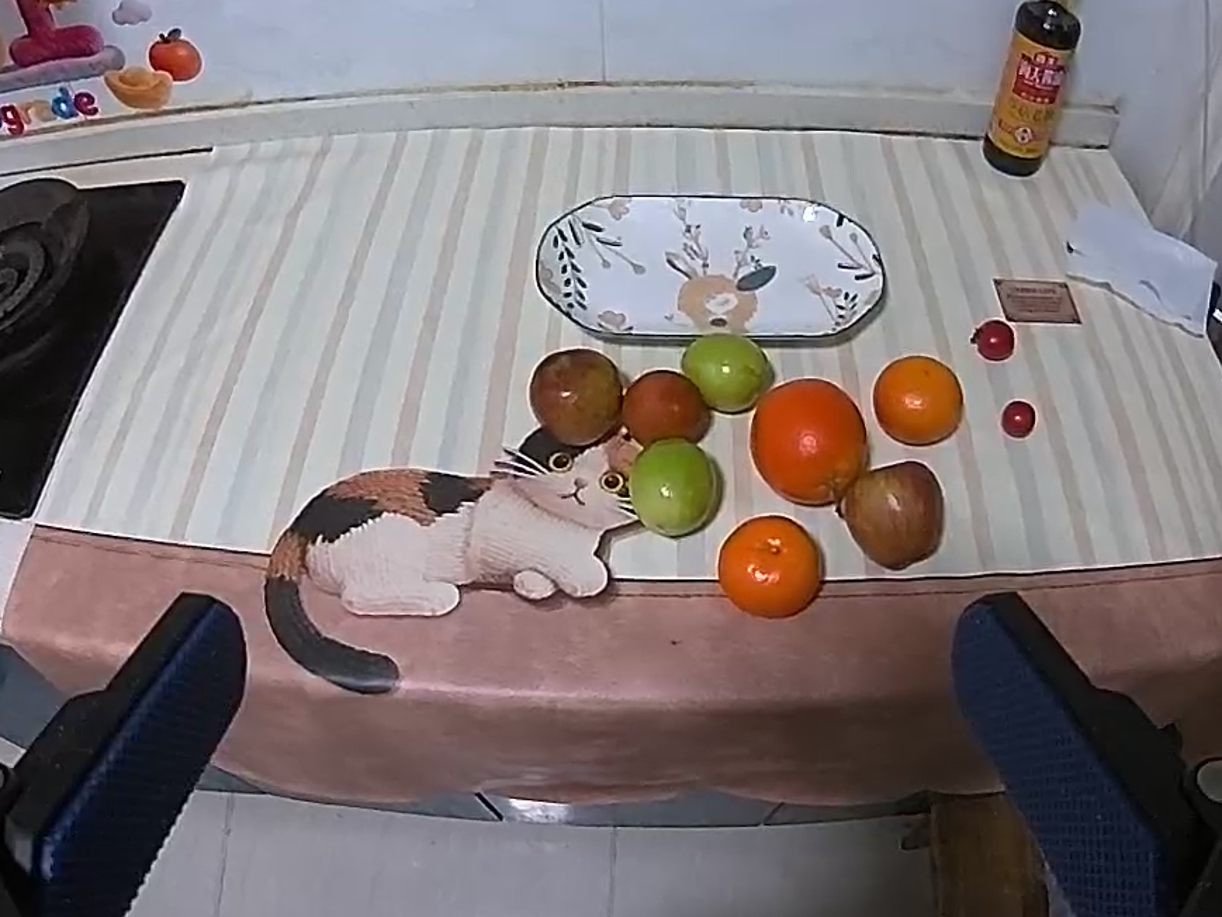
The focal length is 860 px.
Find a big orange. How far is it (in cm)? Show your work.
Location: (812, 442)
Endpoints: (808, 377), (808, 504)
Apparent span = 504 − 377 = 127 px
Real span ≈ 8.1 cm
Depth = focal length × real span ÷ apparent span = 860 × 8.1 ÷ 127 = 54.9 cm
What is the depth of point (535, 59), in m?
0.79
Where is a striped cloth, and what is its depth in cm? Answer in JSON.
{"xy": [335, 308], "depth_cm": 69.3}
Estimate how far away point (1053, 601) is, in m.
0.50
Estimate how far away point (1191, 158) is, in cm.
68.5
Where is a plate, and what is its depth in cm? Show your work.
Location: (781, 270)
Endpoints: (536, 265), (883, 269)
Apparent span = √((883 − 536)² + (269 − 265)²) = 347 px
Real span ≈ 27.9 cm
Depth = focal length × real span ÷ apparent span = 860 × 27.9 ÷ 347 = 69.1 cm
